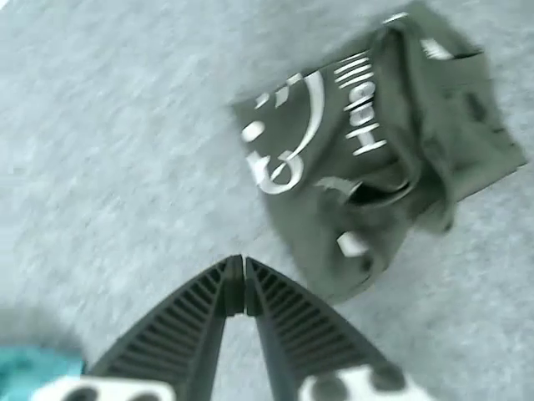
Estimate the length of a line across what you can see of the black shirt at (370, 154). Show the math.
Actual size ≈ 18.0 cm
Opposite edges: (268, 214), (491, 86)
Size in pixels = √((491 − 268)² + (214 − 86)²) = 257 px
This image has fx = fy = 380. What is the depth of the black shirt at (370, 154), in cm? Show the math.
Depth = focal length × actual size / size in pixels = 380 × 18.0 / 257 = 26.6 cm
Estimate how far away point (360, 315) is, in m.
0.276
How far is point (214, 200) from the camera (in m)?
0.295
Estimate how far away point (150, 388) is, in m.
0.074
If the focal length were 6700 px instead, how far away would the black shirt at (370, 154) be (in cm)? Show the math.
Depth = focal length × actual size / size in pixels = 6700 × 18.0 / 257 = 469.3 cm
